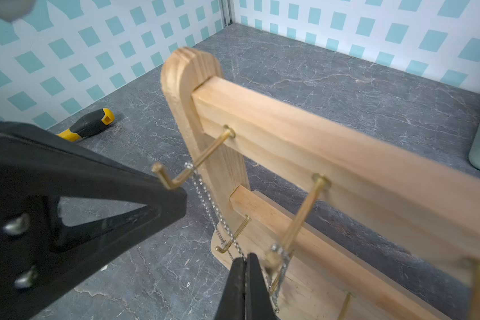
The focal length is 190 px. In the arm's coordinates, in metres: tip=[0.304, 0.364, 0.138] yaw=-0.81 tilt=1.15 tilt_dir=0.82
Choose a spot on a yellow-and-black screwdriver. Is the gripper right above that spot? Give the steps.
Yellow-and-black screwdriver: at (91, 123)
Where the gripper would land: (258, 302)
Offset right in the picture ≈ -0.291 m
Offset up in the picture ≈ 0.247 m
Picture right, in the arm's axes = (cos(yaw), sin(yaw)) = (cos(-0.81), sin(-0.81)) = (0.689, -0.724)
Picture up, in the arm's axes = (-sin(yaw), cos(yaw)) = (0.724, 0.689)
Move = offset right · picture right + offset up · picture up = -0.291 · (0.689, -0.724) + 0.247 · (0.724, 0.689) = (-0.022, 0.381) m
Target = tip + move = (0.304, 0.364) + (-0.022, 0.381) = (0.282, 0.745) m
Distance to move = √((-0.022)² + 0.381²) = 0.382 m
Lined up (within 0.02 m)? 0.382 ≥ 0.02, so no
